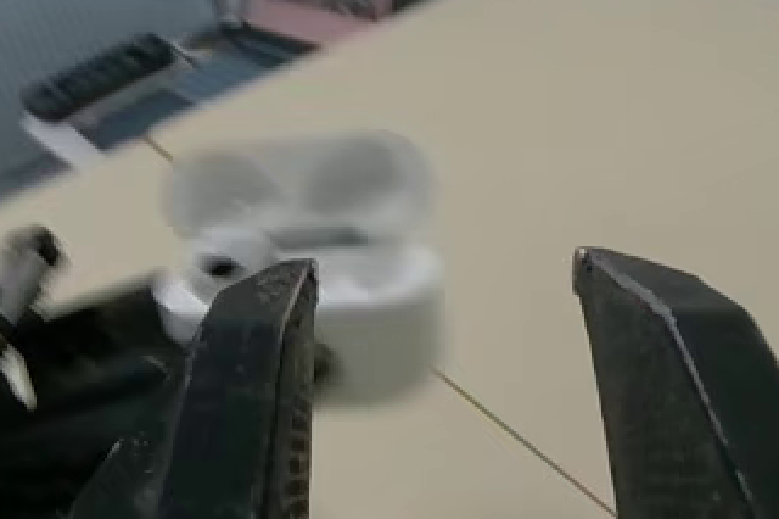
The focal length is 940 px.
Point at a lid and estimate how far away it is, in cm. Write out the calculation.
Location: (327, 188)
Endpoints: (163, 196), (431, 185)
Apparent span = sqrt((431 - 163)**2 + (196 - 185)**2) = 268 px
Physical span ~ 5.4 cm
Distance from the camera = focal length * physical span / apparent span = 940 * 5.4 / 268 = 18.9 cm
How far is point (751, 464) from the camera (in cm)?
6.4
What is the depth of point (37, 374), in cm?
21.2
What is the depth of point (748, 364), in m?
0.07
